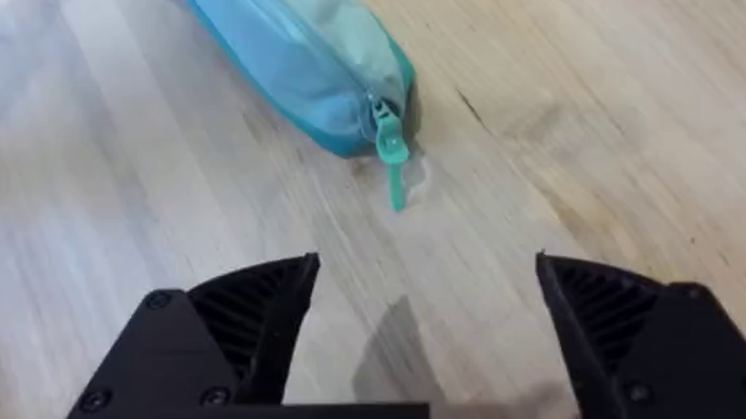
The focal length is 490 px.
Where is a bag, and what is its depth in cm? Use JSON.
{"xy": [307, 43], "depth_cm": 25.0}
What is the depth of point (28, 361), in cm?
34.7
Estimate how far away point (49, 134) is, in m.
0.396
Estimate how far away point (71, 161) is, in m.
0.384
